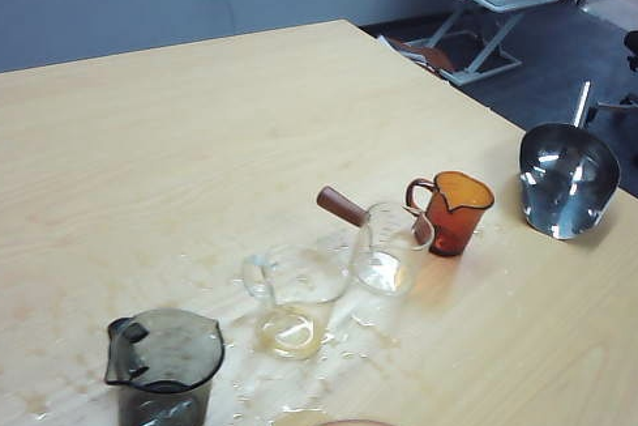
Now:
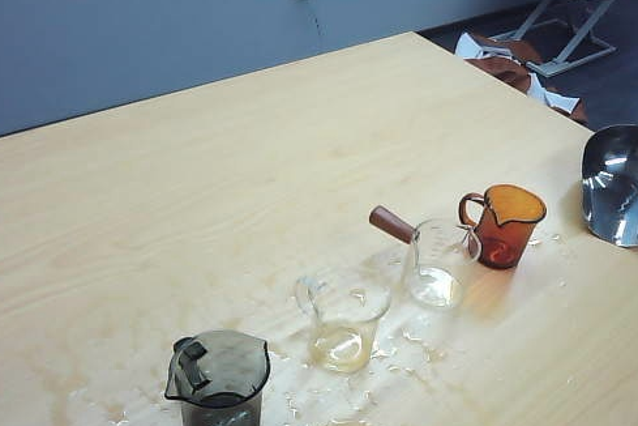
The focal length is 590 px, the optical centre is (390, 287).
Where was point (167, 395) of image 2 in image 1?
[107, 380]
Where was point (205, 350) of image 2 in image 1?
[146, 332]
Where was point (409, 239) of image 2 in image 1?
[359, 222]
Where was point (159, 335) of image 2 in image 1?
[85, 318]
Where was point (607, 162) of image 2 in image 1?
[540, 159]
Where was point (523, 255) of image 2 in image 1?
[469, 243]
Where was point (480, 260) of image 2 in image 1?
[429, 246]
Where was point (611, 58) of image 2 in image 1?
[517, 71]
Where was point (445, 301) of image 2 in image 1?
[394, 287]
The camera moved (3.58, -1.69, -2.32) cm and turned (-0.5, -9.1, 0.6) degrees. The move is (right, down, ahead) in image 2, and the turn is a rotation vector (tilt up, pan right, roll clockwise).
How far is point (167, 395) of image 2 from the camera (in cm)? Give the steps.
Match in image 1: (107, 380)
Lens distortion: small
Corrected for the turn = (107, 380) rotated by (0.5, 9.1, -0.6) degrees = (216, 372)
Shift in x = 216 - 167 = 49 px
Pixels from centre = 216 - 390 = -174 px
Depth = (focal length * move right - pixels from centre * move ahead) / shift = (590 * 3.58 - (-174) * (-2.32)) / 49 = (2112.2 - 403.68) / 49 = 1708.52 / 49 = 34.9 cm
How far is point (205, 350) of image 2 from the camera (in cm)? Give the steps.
Match in image 1: (146, 332)
Lens distortion: small
Corrected for the turn = (146, 332) rotated by (0.5, 9.1, -0.6) degrees = (250, 327)
Shift in x = 250 - 205 = 45 px
Pixels from centre = 250 - 390 = -140 px
Depth = (focal length * move right - pixels from centre * move ahead) / shift = (590 * 3.58 - (-140) * (-2.32)) / 45 = (2112.2 - 324.8) / 45 = 1787.4 / 45 = 39.7 cm
